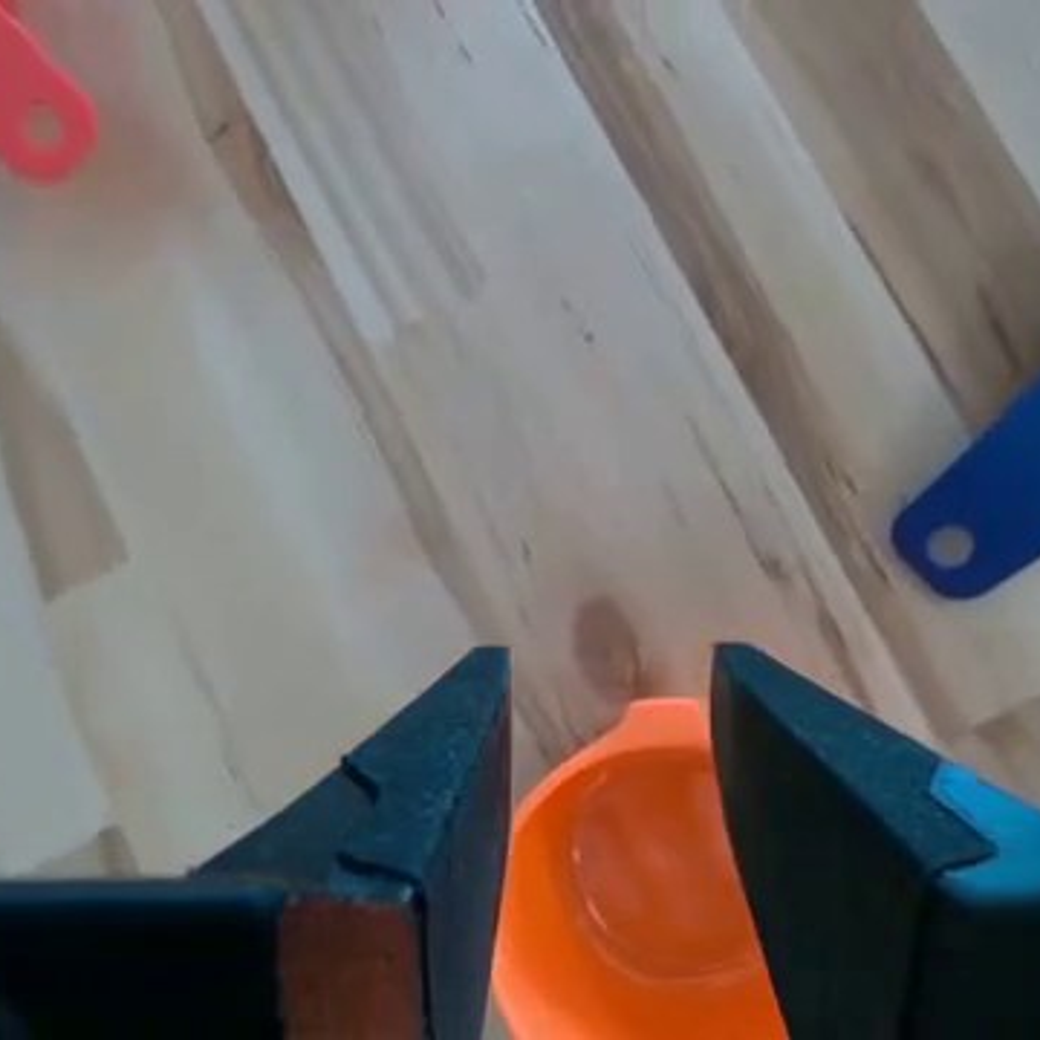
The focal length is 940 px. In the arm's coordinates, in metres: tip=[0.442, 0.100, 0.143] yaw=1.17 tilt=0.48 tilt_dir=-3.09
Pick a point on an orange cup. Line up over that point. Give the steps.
Orange cup: pixel (625, 943)
Where the gripper would land: (691, 629)
Gap right in the picture ≈ -0.017 m
Gap up in the picture ≈ -0.084 m
Picture right, in the arm's axes = (cos(yaw), sin(yaw)) = (cos(1.17), sin(1.17)) = (0.390, 0.921)
Picture up, in the arm's axes = (-sin(yaw), cos(yaw)) = (-0.921, 0.390)
Move = gap right × picture right + gap up × picture up = -0.017 × (0.390, 0.921) + (-0.084) × (-0.921, 0.390) = (0.071, -0.048) m
New position = tip + move = (0.442, 0.100) + (0.071, -0.048) = (0.513, 0.052) m
Distance to move = √(0.071² + (-0.048)²) = 0.086 m
Lined up to begin with (within 0.02 m)? 0.086 ≥ 0.02, so no
